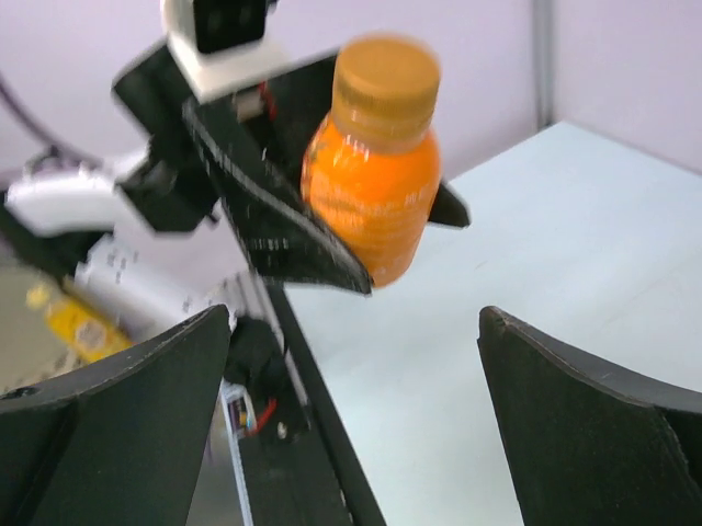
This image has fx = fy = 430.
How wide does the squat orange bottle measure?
5.8 centimeters
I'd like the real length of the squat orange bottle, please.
8.7 centimeters
